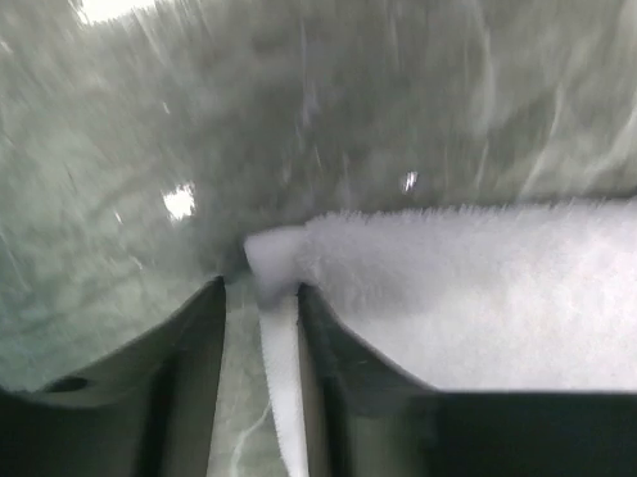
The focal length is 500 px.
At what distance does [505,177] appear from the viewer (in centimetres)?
14.3

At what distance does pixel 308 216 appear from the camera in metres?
0.145

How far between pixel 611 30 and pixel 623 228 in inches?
2.10

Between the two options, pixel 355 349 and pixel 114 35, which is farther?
pixel 114 35

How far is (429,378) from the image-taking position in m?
0.164

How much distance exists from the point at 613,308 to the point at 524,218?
0.126 feet

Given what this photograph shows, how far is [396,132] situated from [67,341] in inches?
4.99

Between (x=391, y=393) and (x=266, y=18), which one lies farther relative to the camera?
(x=266, y=18)

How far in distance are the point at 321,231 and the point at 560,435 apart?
115mm

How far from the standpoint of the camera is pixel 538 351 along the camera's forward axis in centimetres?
15.9

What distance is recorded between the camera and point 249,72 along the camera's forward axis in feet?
0.406

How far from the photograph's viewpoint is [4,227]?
0.141m

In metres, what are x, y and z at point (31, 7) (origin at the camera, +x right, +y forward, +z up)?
(-0.068, 0.113, 0.055)

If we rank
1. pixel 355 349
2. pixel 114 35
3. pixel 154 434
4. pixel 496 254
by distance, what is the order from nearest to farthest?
pixel 154 434
pixel 355 349
pixel 114 35
pixel 496 254

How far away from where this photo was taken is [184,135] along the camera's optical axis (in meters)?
0.131

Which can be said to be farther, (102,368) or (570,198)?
(570,198)

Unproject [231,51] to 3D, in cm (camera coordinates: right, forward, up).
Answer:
(-2.1, 12.1, 4.6)

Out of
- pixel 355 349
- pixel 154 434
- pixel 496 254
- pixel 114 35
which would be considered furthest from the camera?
pixel 496 254

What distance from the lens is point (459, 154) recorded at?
139 millimetres

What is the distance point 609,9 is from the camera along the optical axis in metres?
0.122

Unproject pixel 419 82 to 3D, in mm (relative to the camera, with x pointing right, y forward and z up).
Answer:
(25, 128, 39)

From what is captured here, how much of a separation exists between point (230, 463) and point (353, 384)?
0.478 feet

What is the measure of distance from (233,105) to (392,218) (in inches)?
2.16
